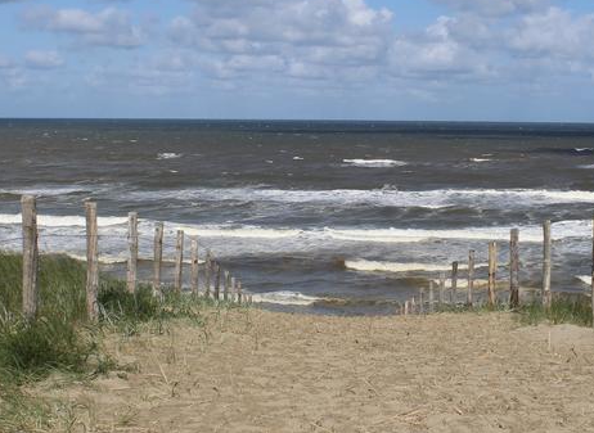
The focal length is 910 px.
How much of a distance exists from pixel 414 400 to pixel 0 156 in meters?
75.2

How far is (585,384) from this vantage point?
8.73 meters

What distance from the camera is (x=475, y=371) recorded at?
31.2 feet

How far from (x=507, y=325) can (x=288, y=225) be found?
23.4 meters

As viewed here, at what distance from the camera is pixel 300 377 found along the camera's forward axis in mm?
9208

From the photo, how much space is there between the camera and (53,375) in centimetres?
825

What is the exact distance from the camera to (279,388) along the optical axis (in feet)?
28.4

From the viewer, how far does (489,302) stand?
16961mm

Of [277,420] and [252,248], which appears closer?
[277,420]

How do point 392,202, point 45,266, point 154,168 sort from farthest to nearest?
point 154,168 > point 392,202 > point 45,266

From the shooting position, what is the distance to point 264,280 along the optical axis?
83.6ft

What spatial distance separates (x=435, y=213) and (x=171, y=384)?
1272 inches

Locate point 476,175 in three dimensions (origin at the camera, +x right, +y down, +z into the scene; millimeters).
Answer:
(12322, -2806, 61810)

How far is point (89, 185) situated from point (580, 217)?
28.5 m

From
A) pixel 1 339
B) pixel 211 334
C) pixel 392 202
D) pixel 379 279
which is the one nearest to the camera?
pixel 1 339

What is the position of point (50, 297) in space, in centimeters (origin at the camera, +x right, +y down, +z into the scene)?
(-287, 95, 1116)

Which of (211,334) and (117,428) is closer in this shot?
(117,428)

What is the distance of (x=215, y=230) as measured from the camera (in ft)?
114

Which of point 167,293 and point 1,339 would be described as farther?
point 167,293

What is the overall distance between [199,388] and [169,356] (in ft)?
4.03

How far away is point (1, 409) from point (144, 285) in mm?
7364

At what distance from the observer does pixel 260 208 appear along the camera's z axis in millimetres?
41884

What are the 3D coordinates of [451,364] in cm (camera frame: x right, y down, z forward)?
(170, 162, 997)
